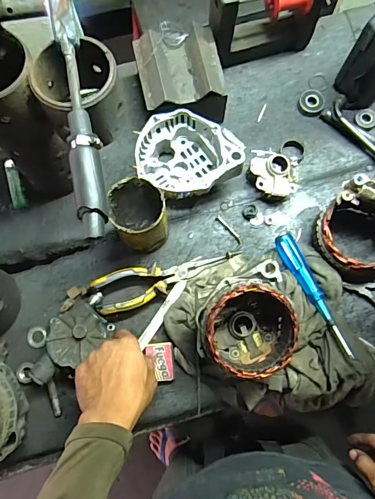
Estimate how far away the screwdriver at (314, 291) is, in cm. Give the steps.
Edges: (280, 234), (350, 361)
Real size across the view: about 20.3 cm
Size in pixels = sqrt((350 - 280)^2 + (361 - 234)^2) = 145 px
Focal length: about 390 px
Depth = focal length * real size / size in pixels = 390 * 20.3 / 145 = 54.6 cm
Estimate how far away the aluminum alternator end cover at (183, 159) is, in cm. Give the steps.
Edges: (134, 154), (245, 154)
Real size across the view: about 16.5 cm
Size in pixels = 245 - 134 = 111 px
Depth = focal length * real size / size in pixels = 390 * 16.5 / 111 = 58.0 cm
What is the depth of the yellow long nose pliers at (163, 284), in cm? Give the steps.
Edges: (87, 289), (240, 253)
Real size across the view: about 22.8 cm
Size in pixels = sqrt((240 - 87)^2 + (289 - 253)^2) = 157 px
Depth = focal length * real size / size in pixels = 390 * 22.8 / 157 = 56.6 cm
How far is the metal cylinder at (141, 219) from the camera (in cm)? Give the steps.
Edges: (137, 176), (137, 252)
Real size across the view: about 10.4 cm
Size in pixels = 252 - 176 = 76 px
Depth = focal length * real size / size in pixels = 390 * 10.4 / 76 = 53.4 cm
